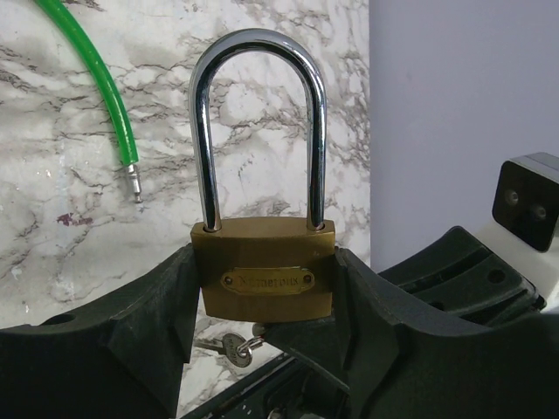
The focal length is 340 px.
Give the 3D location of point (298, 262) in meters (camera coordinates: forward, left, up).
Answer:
(0.133, -0.006, -0.019)

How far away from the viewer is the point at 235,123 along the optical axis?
0.397 metres

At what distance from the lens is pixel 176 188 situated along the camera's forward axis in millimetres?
334

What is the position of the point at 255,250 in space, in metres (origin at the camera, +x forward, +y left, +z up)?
(0.131, 0.010, -0.014)

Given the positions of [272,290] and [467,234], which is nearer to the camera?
[272,290]

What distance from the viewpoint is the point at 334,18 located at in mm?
585

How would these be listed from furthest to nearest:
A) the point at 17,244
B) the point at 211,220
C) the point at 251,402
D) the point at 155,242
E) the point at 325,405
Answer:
1. the point at 325,405
2. the point at 251,402
3. the point at 155,242
4. the point at 17,244
5. the point at 211,220

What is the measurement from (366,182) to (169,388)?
653 mm

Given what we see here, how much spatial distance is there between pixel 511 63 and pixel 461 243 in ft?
1.907

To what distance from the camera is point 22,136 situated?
0.760 ft

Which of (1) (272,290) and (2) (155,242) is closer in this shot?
(1) (272,290)

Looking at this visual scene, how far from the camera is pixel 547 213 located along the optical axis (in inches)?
6.78

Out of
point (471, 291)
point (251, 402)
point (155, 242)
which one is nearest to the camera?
point (471, 291)

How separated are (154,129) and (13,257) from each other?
0.492 feet

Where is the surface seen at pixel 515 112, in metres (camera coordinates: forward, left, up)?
(0.594, -0.410, 0.178)

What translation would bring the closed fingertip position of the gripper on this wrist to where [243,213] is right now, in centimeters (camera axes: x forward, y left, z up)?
(26.2, 4.0, 1.9)

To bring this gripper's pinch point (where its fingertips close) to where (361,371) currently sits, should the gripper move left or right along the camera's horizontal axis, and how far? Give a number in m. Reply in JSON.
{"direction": "right", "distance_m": 0.028}

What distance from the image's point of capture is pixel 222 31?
0.377 metres

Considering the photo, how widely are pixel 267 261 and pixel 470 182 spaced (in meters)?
0.629

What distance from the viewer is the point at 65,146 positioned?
254mm

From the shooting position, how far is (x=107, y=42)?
0.907 ft

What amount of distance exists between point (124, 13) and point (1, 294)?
0.238 metres

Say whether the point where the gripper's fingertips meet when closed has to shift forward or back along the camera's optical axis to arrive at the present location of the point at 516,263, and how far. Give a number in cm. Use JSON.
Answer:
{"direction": "forward", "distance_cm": 3.4}

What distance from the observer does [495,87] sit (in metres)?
0.609

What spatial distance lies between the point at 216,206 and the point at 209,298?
0.039 meters

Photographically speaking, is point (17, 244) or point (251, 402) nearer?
point (17, 244)

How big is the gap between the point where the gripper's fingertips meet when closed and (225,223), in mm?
23
